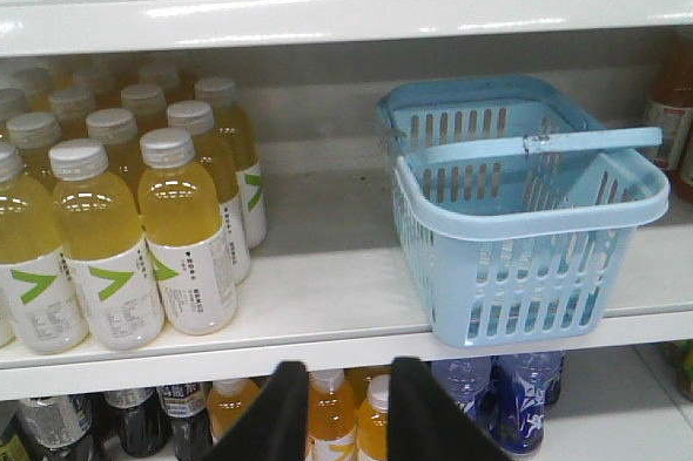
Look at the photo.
**Question:** lateral offset of the basket at (522, 272) from the gripper fingers?
a) 5.7 inches to the right
b) 5.7 inches to the left
**Answer:** a

**Question:** what's the forward distance to the basket at (522, 272) from the fingertips along the gripper's axis
a) 42.5 inches
b) 23.3 inches
c) 12.8 inches
**Answer:** c

